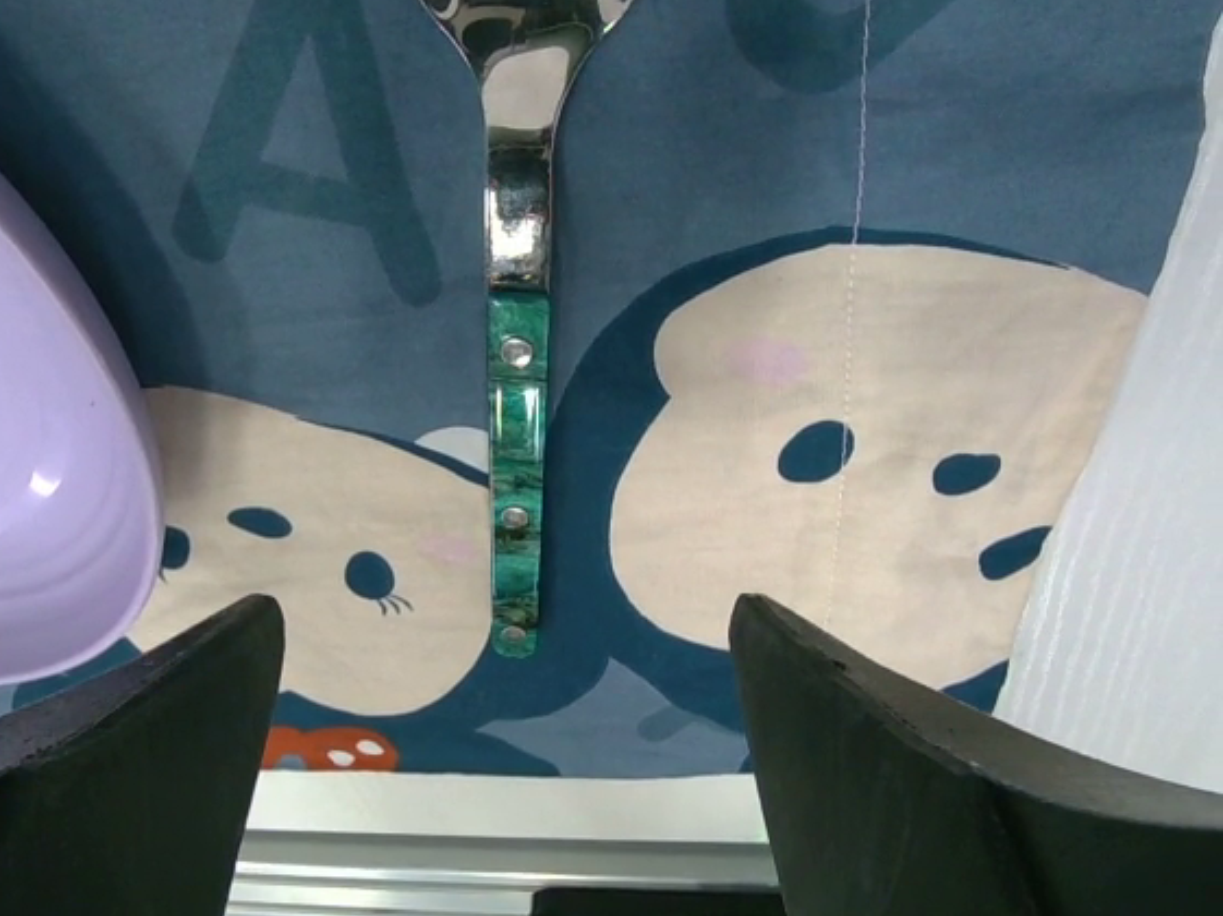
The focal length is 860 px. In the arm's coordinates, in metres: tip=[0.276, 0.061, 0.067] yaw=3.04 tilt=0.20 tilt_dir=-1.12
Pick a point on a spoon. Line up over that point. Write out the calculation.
Spoon: pixel (522, 20)
Spot straight below the gripper: (529, 450)
Gap right in the image ≈ -0.002 m
Gap up in the image ≈ 0.083 m
Image right, in the arm's axes = (cos(yaw), sin(yaw)) = (cos(3.04), sin(3.04)) = (-0.995, 0.101)
Image up, in the arm's axes = (-sin(yaw), cos(yaw)) = (-0.101, -0.995)
Move = gap right × image right + gap up × image up = -0.002 × (-0.995, 0.101) + 0.083 × (-0.101, -0.995) = (-0.006, -0.083) m
New position = tip + move = (0.276, 0.061) + (-0.006, -0.083) = (0.270, -0.022) m
Length of the move = √((-0.006)² + (-0.083)²) = 0.083 m
Lined up to begin with (within 0.02 m)? 0.083 ≥ 0.02, so no
